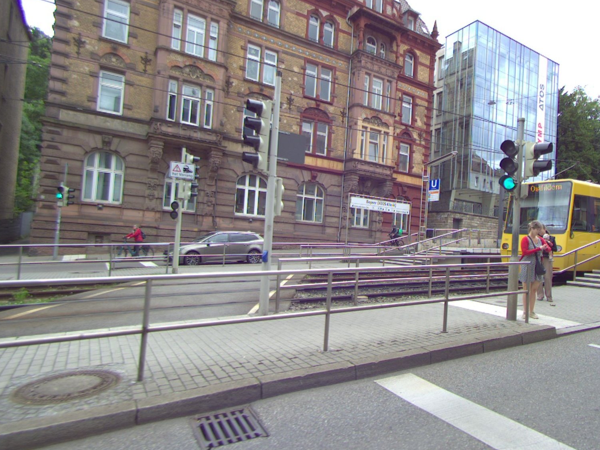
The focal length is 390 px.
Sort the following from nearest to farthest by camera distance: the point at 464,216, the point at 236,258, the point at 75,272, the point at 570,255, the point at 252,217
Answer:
the point at 570,255, the point at 75,272, the point at 236,258, the point at 252,217, the point at 464,216

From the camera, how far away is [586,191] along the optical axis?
12760 mm

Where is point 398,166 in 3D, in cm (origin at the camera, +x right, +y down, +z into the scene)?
(779, -442, 3043)

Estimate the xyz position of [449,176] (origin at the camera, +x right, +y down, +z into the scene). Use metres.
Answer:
(13.90, -4.34, 35.38)

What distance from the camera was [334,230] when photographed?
1080 inches

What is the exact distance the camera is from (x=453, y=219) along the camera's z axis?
33.6 metres

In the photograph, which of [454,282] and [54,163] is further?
[54,163]

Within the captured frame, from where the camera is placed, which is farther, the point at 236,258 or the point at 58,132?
the point at 58,132

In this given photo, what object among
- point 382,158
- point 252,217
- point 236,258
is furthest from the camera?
point 382,158

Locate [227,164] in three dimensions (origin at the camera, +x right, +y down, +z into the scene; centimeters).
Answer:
(-429, -351, 2399)

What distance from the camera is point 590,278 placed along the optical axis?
1092 cm

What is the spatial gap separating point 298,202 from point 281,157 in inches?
775

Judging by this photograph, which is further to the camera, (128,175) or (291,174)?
(291,174)

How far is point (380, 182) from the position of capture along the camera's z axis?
28.6 meters

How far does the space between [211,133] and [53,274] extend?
12623mm

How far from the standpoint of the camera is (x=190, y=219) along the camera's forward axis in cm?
2329

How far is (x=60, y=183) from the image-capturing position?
19.1 m

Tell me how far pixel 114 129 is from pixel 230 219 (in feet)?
24.8

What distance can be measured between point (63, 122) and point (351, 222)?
709 inches

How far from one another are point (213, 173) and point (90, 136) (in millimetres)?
6236

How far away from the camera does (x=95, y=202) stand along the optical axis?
21.2 meters

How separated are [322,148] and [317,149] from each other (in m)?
2.24

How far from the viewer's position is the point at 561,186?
1270 centimetres
